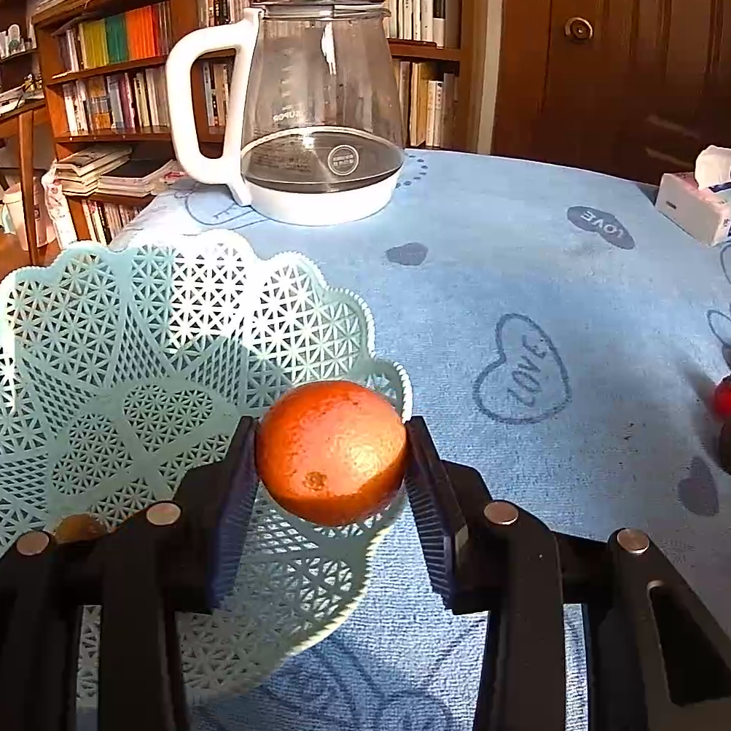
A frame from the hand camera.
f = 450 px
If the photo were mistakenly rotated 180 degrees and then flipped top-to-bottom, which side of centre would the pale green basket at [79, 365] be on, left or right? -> Right.
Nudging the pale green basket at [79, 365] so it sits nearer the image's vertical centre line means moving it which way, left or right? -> Right.
